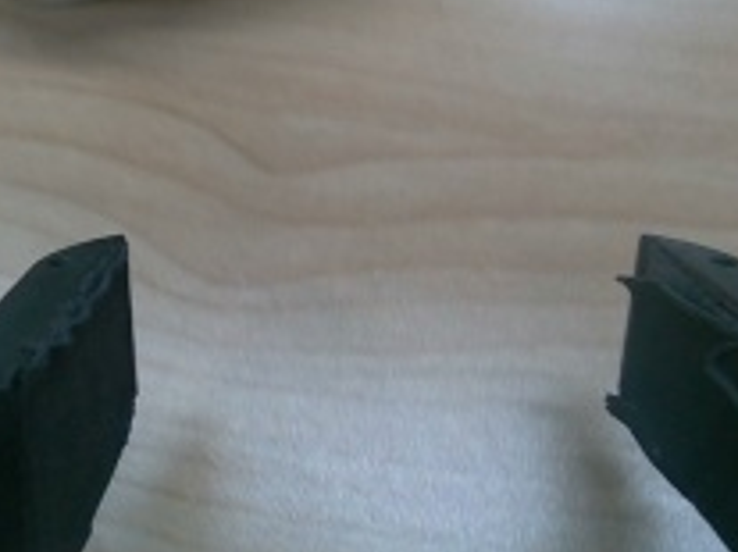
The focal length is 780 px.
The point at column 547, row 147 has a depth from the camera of 14.7 centimeters.
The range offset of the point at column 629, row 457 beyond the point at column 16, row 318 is 4.7 centimeters.
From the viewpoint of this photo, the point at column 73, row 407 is 7.5 centimeters away.
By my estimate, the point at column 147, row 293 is 13.3 centimeters from the camera.
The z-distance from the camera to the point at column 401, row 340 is 12.9 centimeters.
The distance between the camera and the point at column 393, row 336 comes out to 12.9 centimeters.
